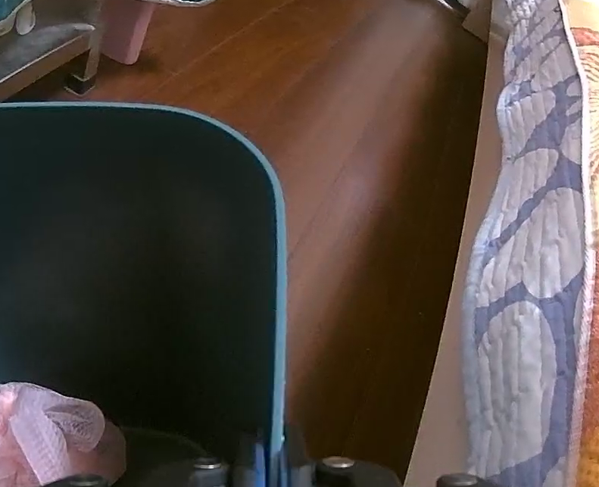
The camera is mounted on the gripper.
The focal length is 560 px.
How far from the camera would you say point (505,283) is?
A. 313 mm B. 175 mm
A. 313 mm
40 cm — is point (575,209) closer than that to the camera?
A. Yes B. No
A. Yes
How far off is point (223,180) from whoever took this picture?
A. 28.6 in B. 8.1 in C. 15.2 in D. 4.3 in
B. 8.1 in
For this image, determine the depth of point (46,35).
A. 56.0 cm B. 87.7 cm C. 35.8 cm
A. 56.0 cm
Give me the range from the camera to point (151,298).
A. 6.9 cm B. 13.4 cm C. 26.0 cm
C. 26.0 cm
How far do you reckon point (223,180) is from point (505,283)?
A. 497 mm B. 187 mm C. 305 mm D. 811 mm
B. 187 mm
